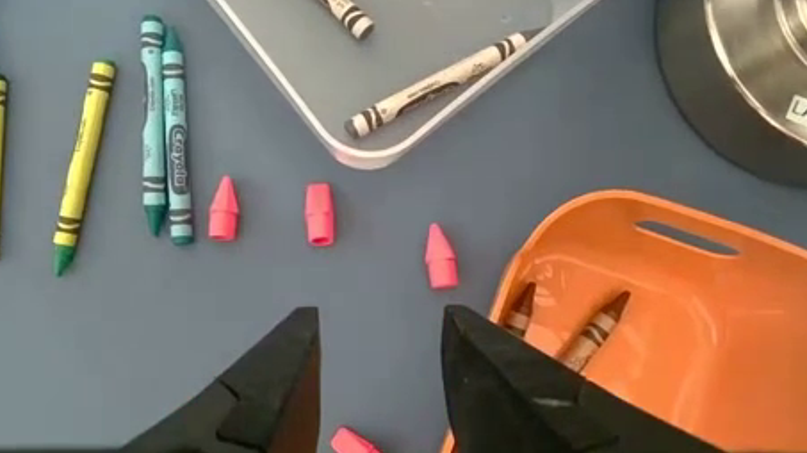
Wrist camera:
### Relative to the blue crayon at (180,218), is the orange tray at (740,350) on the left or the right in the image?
right

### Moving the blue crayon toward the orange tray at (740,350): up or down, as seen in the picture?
down

